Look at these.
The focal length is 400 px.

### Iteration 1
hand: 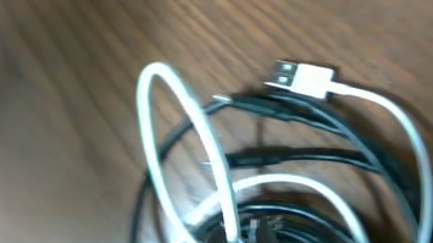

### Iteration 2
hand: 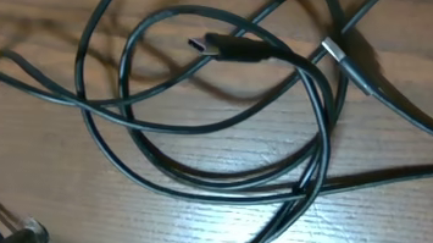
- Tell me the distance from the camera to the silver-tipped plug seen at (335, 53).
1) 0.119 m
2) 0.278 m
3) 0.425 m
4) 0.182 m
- 4
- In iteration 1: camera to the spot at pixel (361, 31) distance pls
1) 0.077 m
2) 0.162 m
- 2
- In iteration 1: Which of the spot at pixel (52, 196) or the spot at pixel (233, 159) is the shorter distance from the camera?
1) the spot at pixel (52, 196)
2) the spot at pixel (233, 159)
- 2
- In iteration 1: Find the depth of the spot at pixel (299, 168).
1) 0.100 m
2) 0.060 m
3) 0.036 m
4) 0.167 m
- 4
